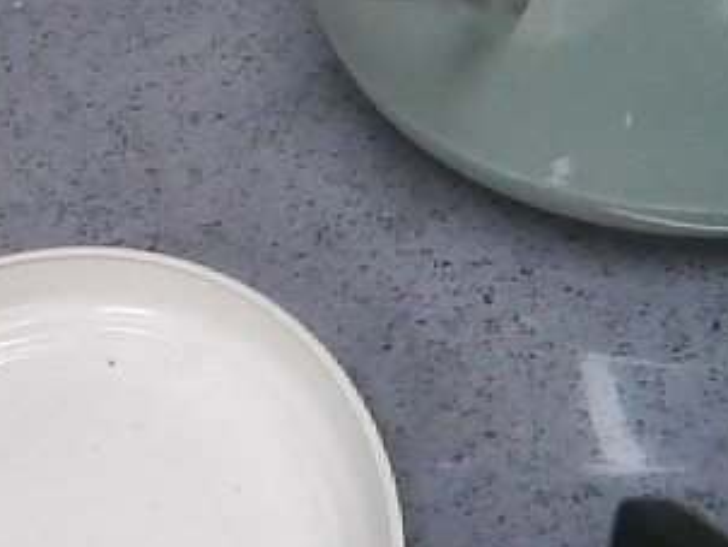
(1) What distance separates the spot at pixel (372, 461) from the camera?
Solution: The camera is 29.9 centimetres from the spot at pixel (372, 461).
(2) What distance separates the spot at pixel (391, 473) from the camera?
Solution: The camera is 32.5 centimetres from the spot at pixel (391, 473).
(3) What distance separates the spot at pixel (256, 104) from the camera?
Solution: The camera is 41.0 centimetres from the spot at pixel (256, 104).
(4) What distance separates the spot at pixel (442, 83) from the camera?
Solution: The camera is 32.3 centimetres from the spot at pixel (442, 83).
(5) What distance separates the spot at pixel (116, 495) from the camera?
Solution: The camera is 32.0 centimetres from the spot at pixel (116, 495).
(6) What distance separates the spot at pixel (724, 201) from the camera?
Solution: The camera is 31.3 centimetres from the spot at pixel (724, 201).
